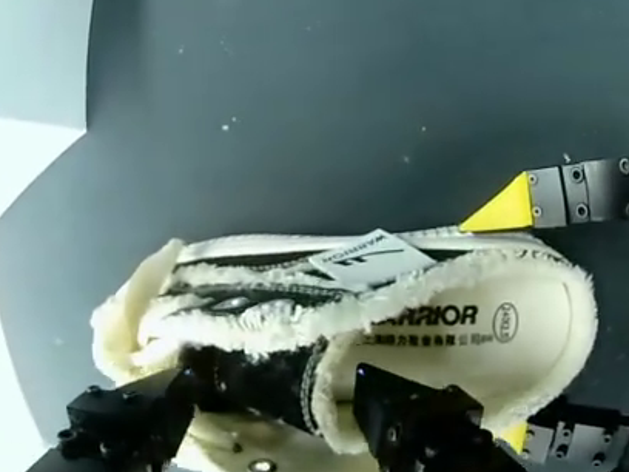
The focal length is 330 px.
sensor-to-point at x=158, y=50 distance: 0.199 m.
sensor-to-insole @ x=464, y=323 distance: 0.126 m.
sensor-to-dark tongue @ x=265, y=392 distance: 0.104 m.
sensor-to-point at x=84, y=37 distance: 0.221 m.
sensor-to-point at x=514, y=313 distance: 0.117 m.
